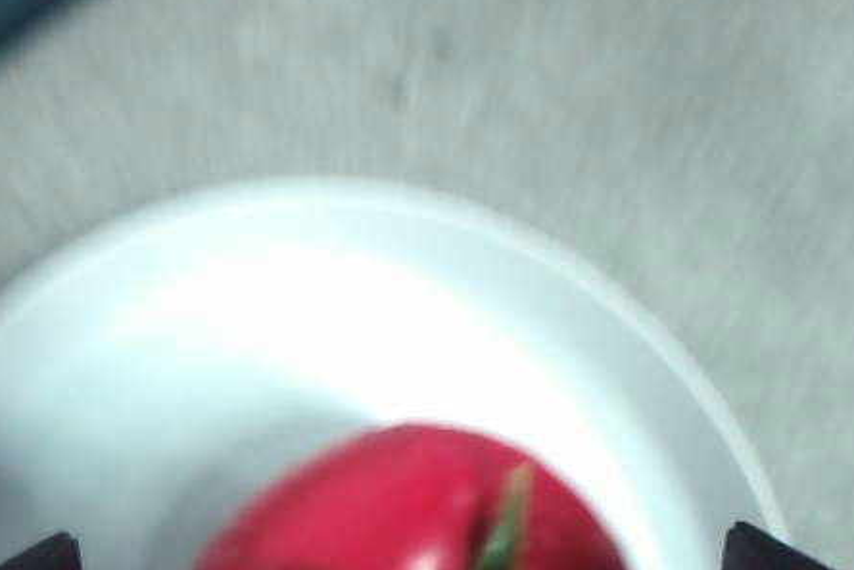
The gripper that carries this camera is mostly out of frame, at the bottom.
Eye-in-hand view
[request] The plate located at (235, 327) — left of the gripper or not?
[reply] yes
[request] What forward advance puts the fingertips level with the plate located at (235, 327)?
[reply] It's 8.3 centimeters.
